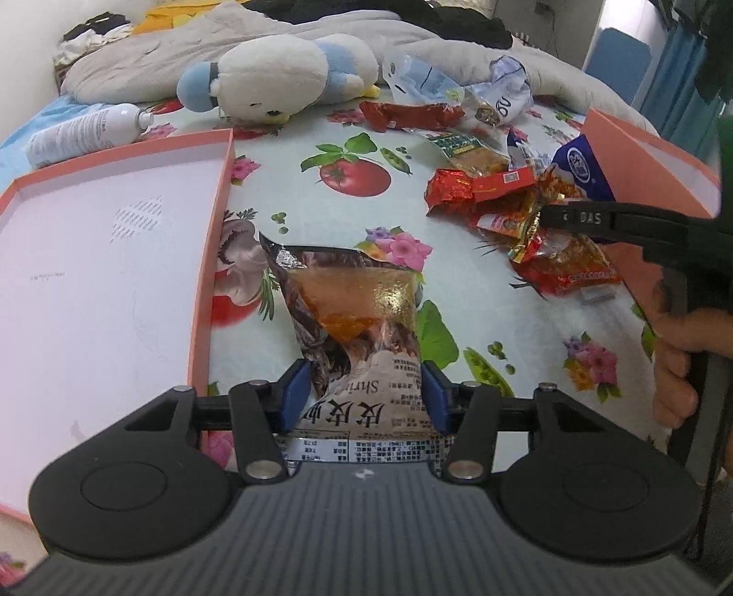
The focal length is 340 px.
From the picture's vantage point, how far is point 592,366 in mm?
203

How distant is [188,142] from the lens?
29.5cm

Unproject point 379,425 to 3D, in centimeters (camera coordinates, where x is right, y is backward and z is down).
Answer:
(0.5, -12.5, 5.3)

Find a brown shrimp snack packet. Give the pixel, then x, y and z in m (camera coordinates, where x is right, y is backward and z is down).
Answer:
(352, 302), at (-0.006, -0.149, 0.006)

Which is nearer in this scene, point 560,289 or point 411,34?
point 560,289

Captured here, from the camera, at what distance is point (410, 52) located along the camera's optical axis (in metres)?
0.468

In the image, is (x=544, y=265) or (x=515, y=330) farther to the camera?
(x=544, y=265)

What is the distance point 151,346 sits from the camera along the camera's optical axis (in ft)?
0.580

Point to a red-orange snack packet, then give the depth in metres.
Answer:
[568,266], 0.257 metres

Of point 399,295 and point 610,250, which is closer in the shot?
point 399,295

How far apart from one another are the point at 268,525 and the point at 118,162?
0.391 metres

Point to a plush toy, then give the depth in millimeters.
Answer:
(284, 74), 306 millimeters

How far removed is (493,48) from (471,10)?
0.331m

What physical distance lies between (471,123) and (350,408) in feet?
1.296

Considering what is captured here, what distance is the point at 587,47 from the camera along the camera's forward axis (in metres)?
1.239

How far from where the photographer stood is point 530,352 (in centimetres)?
20.8

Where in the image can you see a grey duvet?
(183,41)

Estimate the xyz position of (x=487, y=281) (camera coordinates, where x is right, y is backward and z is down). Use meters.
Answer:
(0.091, -0.246, -0.005)

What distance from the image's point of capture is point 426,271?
245 mm

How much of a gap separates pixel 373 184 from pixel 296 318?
198mm

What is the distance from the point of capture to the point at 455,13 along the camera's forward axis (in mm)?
684

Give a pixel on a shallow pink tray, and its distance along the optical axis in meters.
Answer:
(215, 220), 0.219 meters

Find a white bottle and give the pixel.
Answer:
(82,133)
